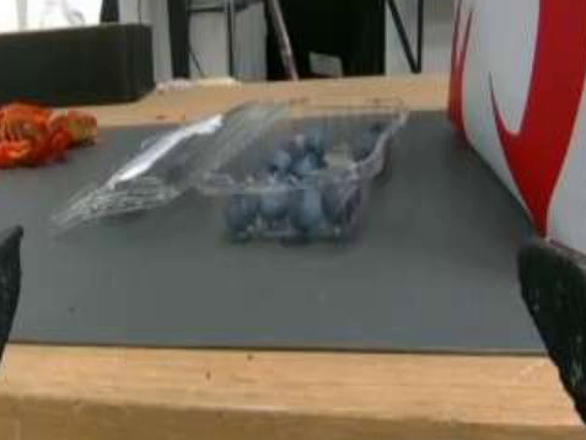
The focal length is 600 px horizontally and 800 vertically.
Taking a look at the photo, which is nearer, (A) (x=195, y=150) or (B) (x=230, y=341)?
(B) (x=230, y=341)

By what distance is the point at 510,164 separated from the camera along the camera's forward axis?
1.177 ft

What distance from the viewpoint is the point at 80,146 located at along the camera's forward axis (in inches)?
21.57

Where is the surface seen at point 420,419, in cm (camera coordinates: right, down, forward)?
(4.1, 5.0, 20.3)

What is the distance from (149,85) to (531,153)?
1.986 feet

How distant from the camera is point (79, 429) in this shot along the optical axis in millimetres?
217

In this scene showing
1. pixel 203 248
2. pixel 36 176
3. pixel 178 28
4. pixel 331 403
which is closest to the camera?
pixel 331 403

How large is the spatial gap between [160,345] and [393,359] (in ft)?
0.307

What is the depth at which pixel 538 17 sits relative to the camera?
310mm

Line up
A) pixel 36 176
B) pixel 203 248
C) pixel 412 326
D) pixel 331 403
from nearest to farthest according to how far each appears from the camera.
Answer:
pixel 331 403 < pixel 412 326 < pixel 203 248 < pixel 36 176

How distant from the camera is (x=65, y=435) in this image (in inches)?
8.59

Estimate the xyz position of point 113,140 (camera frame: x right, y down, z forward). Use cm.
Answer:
(-17.5, -5.7, 56.3)

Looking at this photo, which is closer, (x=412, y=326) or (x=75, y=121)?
(x=412, y=326)

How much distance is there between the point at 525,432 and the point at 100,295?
189mm

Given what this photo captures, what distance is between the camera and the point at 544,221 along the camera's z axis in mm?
311

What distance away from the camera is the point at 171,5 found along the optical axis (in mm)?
1441

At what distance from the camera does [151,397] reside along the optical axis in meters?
0.215

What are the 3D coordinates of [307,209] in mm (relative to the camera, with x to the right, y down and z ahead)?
(7, -4, 326)

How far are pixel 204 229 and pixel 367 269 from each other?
0.342 ft

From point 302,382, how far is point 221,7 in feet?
5.759

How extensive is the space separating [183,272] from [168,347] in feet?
0.205

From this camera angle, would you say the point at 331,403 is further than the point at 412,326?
No

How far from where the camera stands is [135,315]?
266 mm
